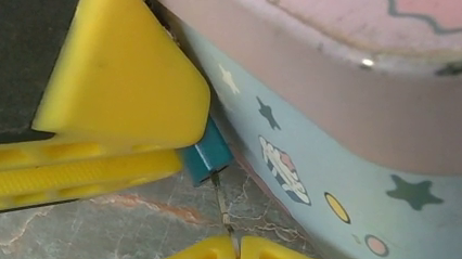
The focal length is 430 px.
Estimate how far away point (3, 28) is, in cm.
6.9
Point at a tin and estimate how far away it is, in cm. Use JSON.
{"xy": [410, 26], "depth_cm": 4.4}
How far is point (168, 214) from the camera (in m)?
0.18
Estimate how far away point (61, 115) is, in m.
0.07
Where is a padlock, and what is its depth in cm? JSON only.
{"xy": [206, 158], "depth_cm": 9.7}
